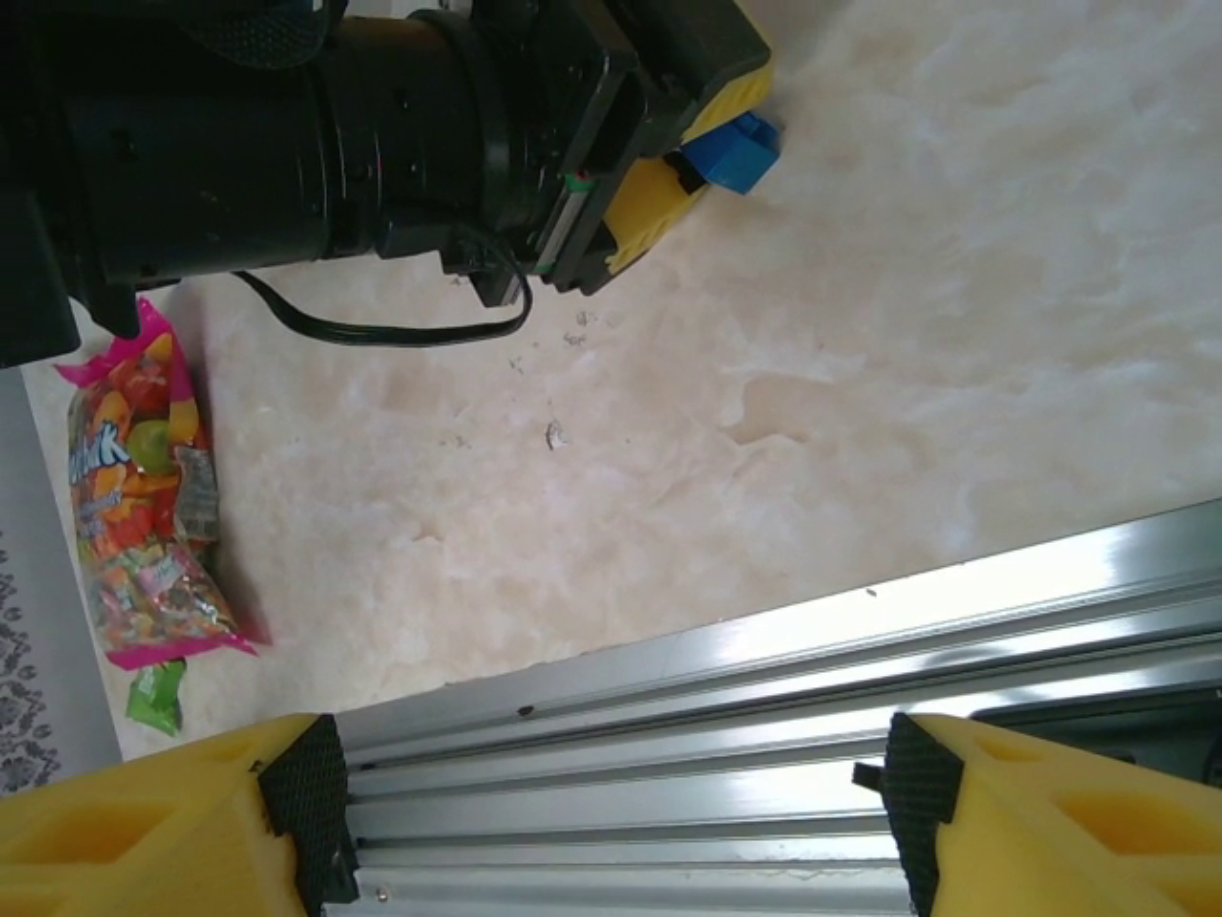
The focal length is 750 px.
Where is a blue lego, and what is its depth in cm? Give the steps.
Pixel: (736, 153)
Opposite edges: (706, 179), (764, 121)
Apparent span = √((764 − 706)² + (179 − 121)²) = 82 px
True span ≈ 3.0 cm
Distance = focal length × true span ÷ apparent span = 750 × 3.0 ÷ 82 = 27.4 cm
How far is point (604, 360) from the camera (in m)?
0.335
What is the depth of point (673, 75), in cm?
19.8
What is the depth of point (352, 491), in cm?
45.4
